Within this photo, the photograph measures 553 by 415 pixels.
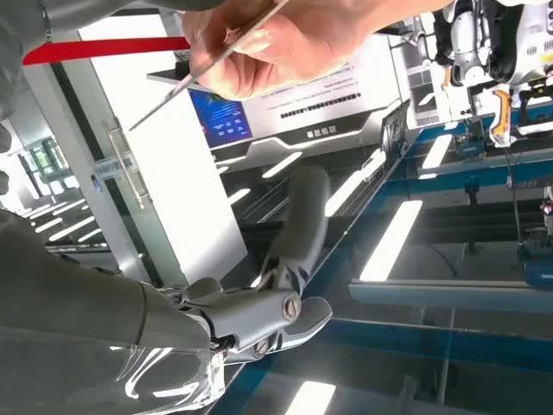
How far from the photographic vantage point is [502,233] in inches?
123.12

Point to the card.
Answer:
(177, 90)

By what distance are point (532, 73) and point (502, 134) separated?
0.29 metres

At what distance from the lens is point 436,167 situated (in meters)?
4.11

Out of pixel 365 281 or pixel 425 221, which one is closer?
pixel 365 281

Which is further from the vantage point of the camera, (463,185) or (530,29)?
(463,185)

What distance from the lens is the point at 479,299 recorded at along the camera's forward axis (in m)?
2.14

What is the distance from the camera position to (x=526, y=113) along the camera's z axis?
1765 mm

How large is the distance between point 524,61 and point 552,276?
3.260 feet

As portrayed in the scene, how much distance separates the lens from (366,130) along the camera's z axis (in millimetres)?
6236

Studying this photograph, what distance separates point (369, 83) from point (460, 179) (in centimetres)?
285.7

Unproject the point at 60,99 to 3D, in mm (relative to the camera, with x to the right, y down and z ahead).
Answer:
(-1804, -897, 3014)

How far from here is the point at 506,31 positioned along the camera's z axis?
5.241ft

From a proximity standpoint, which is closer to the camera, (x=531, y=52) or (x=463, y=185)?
(x=531, y=52)

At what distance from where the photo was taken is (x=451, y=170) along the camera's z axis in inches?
155.54

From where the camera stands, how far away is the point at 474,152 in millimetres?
4001

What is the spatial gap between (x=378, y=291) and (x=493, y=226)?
1385 millimetres

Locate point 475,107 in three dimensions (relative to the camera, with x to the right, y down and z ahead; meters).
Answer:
(2.088, -1.048, 3.989)
